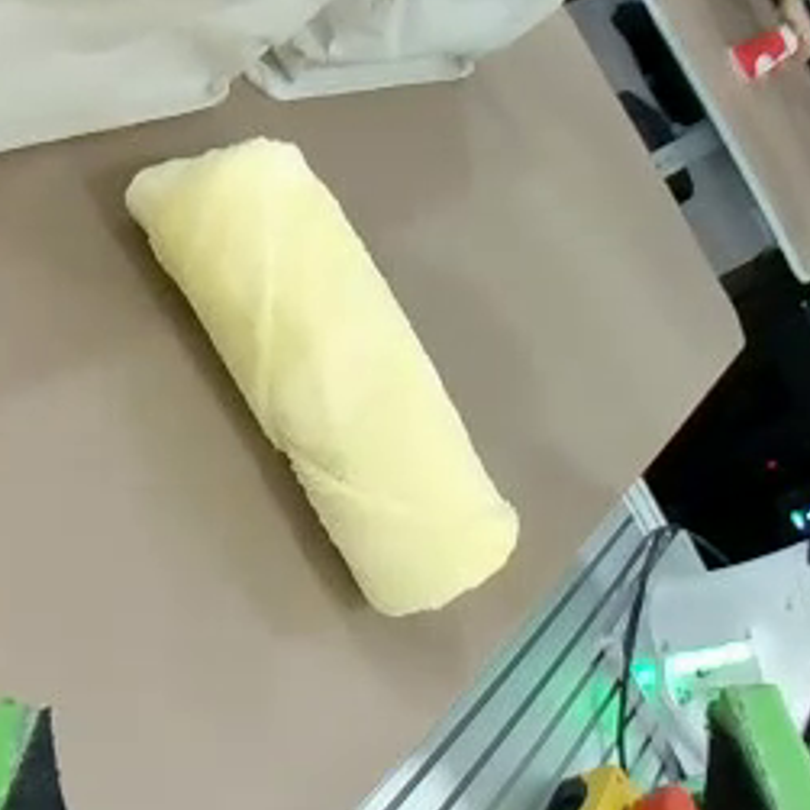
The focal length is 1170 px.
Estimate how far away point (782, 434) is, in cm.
196.6
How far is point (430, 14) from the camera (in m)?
0.64
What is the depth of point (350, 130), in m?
0.69
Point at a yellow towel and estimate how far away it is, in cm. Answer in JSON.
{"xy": [324, 356], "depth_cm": 48.4}
